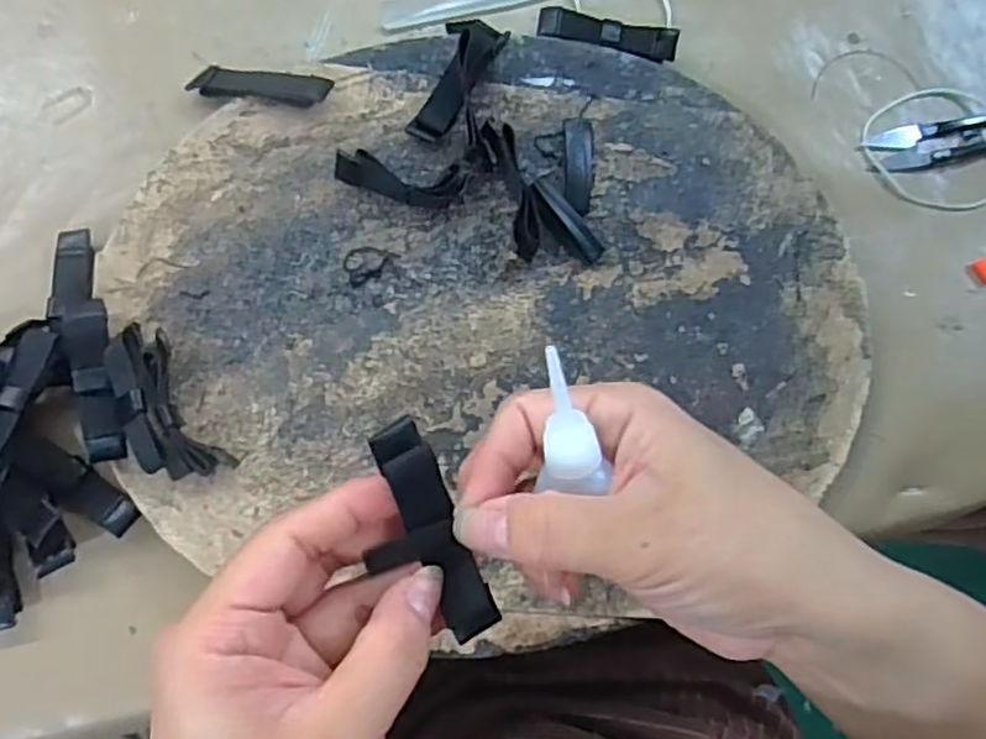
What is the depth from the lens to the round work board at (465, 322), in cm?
36.0
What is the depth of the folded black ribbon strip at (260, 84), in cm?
36.6
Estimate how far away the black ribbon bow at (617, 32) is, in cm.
39.5
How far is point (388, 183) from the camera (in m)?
0.35
